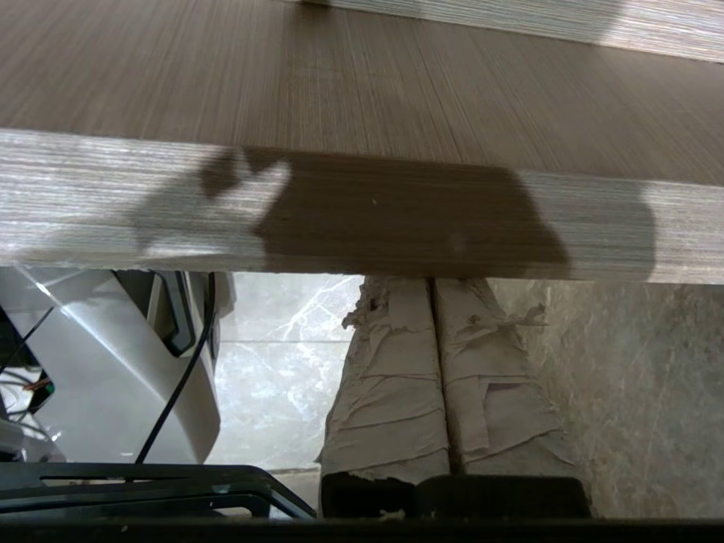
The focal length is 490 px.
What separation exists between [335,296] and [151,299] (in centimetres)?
42.6

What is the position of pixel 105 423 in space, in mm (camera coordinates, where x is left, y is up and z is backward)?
(281, -167, -545)

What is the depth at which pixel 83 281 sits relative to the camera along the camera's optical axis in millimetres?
419

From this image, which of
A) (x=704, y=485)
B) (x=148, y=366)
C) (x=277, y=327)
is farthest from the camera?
(x=277, y=327)

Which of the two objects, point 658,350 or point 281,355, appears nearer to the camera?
point 658,350

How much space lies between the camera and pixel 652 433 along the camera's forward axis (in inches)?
17.74

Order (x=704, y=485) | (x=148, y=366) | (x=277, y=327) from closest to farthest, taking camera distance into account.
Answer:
1. (x=704, y=485)
2. (x=148, y=366)
3. (x=277, y=327)

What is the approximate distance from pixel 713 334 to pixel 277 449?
3.411 feet

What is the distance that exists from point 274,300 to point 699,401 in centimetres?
63.8

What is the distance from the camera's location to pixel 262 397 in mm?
1061

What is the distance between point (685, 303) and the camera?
0.413 m

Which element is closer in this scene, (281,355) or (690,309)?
(690,309)

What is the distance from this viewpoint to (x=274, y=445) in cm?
119.9

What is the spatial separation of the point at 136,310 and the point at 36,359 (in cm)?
10.2

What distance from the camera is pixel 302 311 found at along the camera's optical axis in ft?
2.867

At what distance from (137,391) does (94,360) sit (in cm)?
6.2

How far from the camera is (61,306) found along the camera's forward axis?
0.418m

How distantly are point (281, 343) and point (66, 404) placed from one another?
0.449 metres

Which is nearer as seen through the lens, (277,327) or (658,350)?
(658,350)

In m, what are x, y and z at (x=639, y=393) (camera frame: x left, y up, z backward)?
(-0.276, -0.121, -0.468)

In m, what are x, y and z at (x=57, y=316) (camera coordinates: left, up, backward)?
(0.259, -0.038, -0.425)

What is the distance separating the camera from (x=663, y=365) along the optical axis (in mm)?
439

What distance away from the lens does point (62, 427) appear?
543mm
